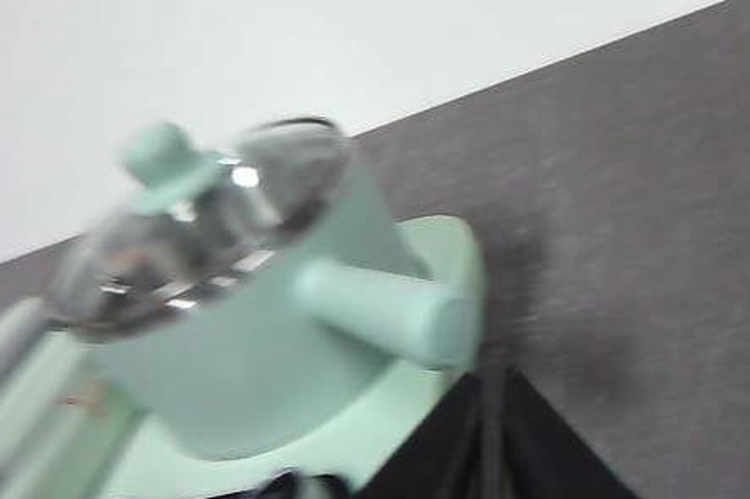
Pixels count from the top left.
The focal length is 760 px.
I need to move sideways to line up with the lid, and the move is 0.13 m to the left.
The range from the camera to the lid is 0.35 m.
